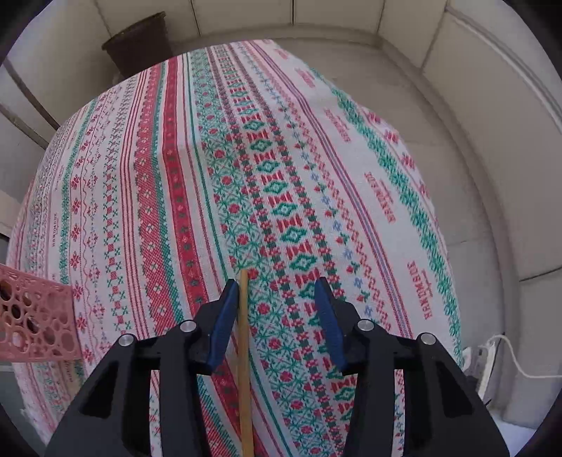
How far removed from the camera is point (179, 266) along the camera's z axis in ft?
0.421

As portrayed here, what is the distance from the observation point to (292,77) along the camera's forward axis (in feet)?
0.581

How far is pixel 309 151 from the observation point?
152mm

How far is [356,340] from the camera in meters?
0.072

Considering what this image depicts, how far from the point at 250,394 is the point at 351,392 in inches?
2.42

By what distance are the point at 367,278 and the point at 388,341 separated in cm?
5.9

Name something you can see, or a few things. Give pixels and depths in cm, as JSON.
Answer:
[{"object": "cloth", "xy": [316, 141], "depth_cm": 15.4}]

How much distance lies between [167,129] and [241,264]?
0.137 m

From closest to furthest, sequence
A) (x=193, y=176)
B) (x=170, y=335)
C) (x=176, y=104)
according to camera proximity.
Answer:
(x=170, y=335) → (x=193, y=176) → (x=176, y=104)

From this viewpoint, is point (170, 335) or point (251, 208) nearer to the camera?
point (170, 335)

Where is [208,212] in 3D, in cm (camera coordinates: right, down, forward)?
(-4.6, -1.3, 13.9)

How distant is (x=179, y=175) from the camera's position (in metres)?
0.146

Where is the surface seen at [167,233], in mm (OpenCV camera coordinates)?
(-75, 1, 135)

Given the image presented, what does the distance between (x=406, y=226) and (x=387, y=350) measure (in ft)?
0.322

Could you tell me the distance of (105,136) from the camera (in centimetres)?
16.7

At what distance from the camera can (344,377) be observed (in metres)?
0.104

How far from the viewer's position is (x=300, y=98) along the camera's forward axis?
164mm
